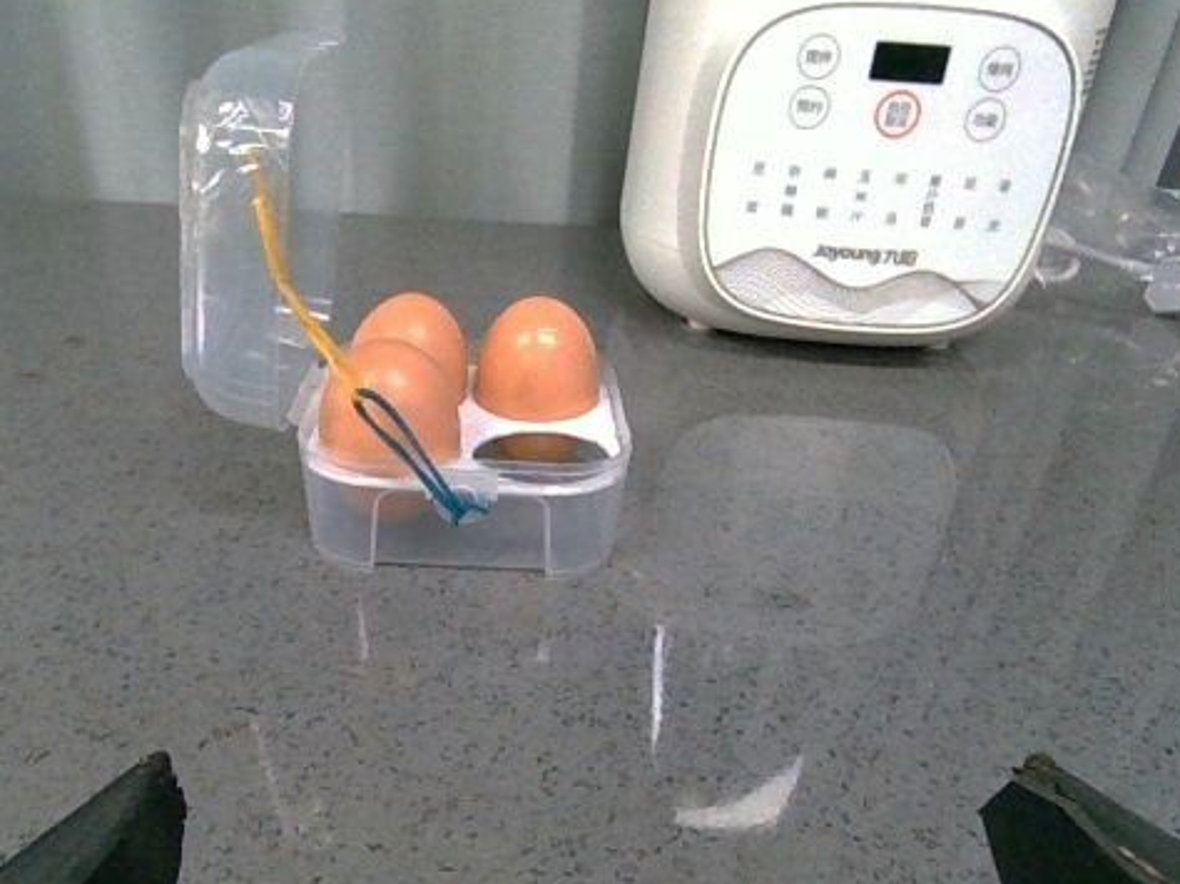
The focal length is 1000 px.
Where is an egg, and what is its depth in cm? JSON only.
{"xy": [416, 319], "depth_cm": 31.9}
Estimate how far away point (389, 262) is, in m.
0.609
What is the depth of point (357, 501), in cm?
28.5
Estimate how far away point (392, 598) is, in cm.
28.9
